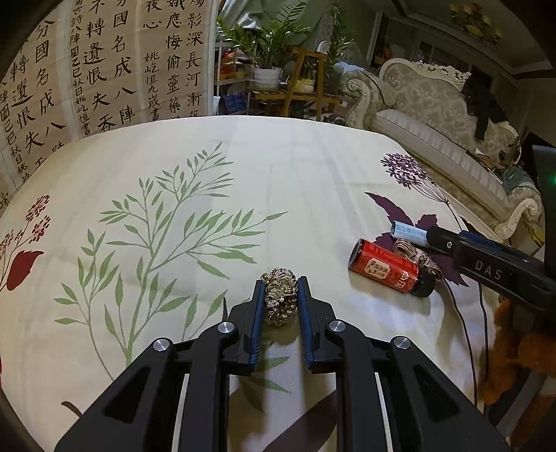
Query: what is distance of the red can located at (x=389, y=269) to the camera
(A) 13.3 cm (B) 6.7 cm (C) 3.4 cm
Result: A
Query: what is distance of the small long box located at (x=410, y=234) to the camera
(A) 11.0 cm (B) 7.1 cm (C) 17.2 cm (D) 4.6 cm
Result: C
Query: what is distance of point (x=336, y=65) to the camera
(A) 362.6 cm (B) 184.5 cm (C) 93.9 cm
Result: C
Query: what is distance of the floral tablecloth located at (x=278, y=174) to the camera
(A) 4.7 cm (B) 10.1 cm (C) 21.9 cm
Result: C
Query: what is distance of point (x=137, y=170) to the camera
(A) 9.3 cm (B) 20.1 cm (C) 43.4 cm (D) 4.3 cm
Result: B
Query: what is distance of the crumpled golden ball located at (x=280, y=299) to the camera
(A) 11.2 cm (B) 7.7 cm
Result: A
